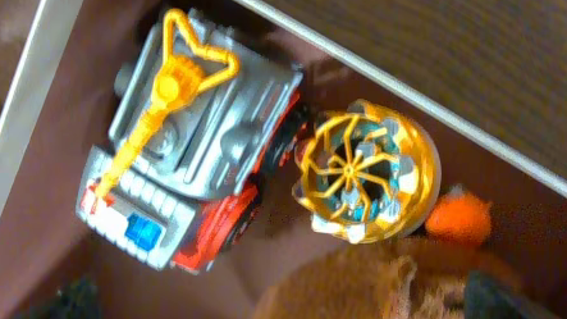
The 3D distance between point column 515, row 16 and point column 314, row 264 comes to thirteen centimetres.
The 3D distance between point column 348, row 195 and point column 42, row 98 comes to eleven centimetres.
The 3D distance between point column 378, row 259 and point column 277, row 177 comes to seven centimetres.
